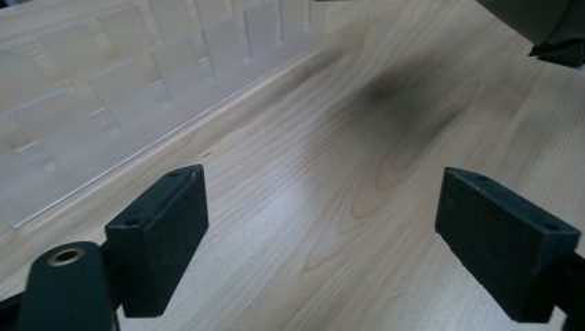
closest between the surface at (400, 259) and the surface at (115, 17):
The surface at (400, 259)
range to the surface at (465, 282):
0.166 metres
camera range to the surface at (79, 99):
0.163 metres
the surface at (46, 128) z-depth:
0.159 metres
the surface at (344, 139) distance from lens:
0.232 metres
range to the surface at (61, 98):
0.156 metres
